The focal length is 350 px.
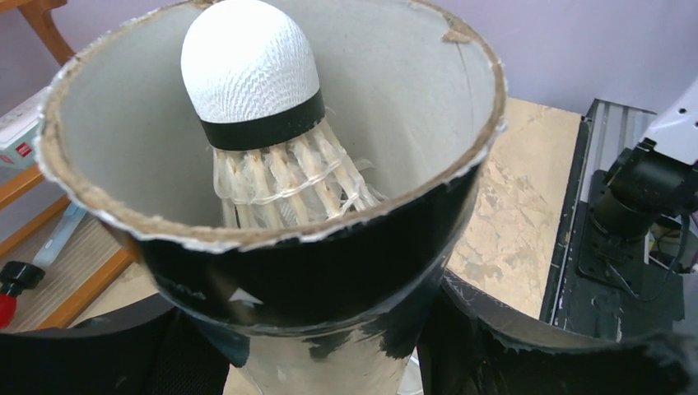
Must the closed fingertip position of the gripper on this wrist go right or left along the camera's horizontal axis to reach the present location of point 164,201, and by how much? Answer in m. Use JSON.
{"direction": "left", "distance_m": 0.043}

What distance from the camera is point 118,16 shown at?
0.558 meters

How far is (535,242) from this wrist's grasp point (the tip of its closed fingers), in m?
0.418

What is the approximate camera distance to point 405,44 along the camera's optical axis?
89 millimetres

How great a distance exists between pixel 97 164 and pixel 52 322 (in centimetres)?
48.8

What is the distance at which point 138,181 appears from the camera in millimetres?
85

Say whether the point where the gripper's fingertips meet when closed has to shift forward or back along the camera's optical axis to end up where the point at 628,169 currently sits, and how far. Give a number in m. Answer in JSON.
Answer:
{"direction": "forward", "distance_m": 0.231}

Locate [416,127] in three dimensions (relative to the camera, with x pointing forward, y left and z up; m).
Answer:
(0.100, -0.018, 0.021)

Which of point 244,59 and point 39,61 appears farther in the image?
point 39,61

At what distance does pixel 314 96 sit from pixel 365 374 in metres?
0.076

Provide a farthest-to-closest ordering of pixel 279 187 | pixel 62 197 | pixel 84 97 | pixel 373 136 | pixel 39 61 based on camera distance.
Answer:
pixel 62 197
pixel 39 61
pixel 373 136
pixel 279 187
pixel 84 97

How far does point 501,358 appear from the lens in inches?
2.80

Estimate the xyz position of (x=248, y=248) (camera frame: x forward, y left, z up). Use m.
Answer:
(0.045, 0.013, -0.006)

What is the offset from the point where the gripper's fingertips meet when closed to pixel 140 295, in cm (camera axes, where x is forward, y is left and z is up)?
(30.7, 27.0, -9.8)

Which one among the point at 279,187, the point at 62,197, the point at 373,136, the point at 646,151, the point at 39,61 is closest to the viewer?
the point at 279,187

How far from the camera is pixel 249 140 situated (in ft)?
0.299

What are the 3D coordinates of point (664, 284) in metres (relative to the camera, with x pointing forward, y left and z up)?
(0.419, -0.372, -0.100)

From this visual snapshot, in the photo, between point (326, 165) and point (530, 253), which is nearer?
point (326, 165)

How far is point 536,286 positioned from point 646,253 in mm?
153

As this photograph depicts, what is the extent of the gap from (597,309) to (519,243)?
0.376 ft

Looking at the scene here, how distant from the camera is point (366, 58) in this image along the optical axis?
0.328 feet

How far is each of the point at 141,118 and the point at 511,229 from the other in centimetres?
49.4

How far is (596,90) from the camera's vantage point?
25.69 inches

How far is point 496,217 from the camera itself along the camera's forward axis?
0.507 meters

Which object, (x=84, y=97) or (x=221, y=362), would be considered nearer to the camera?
(x=84, y=97)

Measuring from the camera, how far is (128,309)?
3.20 inches

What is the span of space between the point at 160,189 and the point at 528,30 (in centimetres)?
71.4
